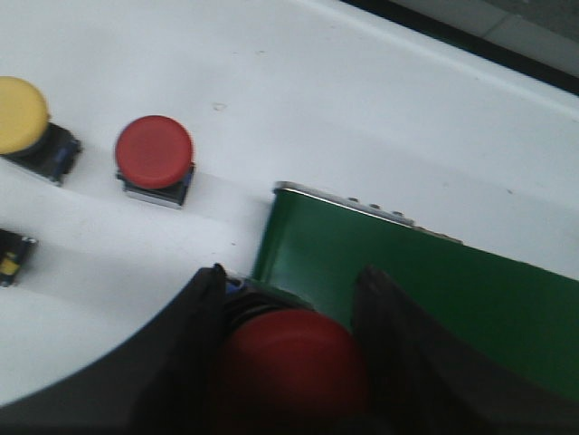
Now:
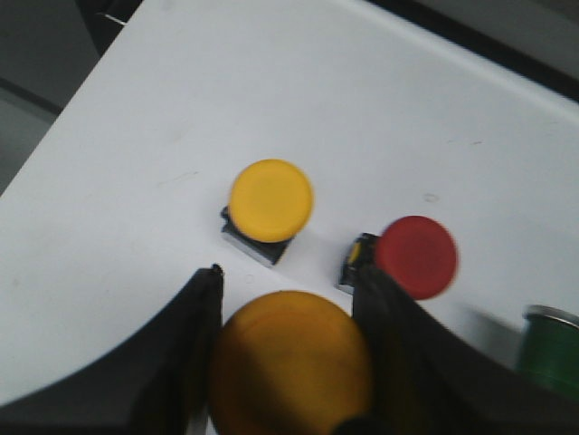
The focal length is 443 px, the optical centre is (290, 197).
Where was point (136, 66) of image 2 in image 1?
out of view
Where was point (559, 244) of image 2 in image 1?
[336, 135]
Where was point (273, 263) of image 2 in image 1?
[54, 180]
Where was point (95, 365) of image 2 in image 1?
on the gripper
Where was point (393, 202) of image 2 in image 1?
[183, 114]
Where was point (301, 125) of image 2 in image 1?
[83, 48]
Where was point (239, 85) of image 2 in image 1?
[13, 14]
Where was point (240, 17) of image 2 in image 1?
out of view
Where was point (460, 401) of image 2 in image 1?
on the gripper
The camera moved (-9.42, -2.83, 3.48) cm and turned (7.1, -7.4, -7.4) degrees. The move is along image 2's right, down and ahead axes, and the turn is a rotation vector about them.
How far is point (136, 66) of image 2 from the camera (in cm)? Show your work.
Same point in image 1: out of view, so can't triangulate
Depth ≈ 28.7 cm
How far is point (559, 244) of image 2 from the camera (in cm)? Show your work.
Same point in image 1: (336, 135)
Lens distortion: small
With the camera's turn undone = (336, 135) rotated by (-7.1, 7.4, 7.4) degrees = (398, 200)
Parallax in x = 398 − 559 = -161 px
Pixels from centre = 398 − 290 = 108 px
Depth = (focal length × move right − pixels from centre × move ahead) ÷ parallax = (443 × (-9.42) − 108 × 3.48) ÷ (-161) = (-4173.06 − 375.84) ÷ (-161) = -4548.9 ÷ (-161) = 28.3 cm
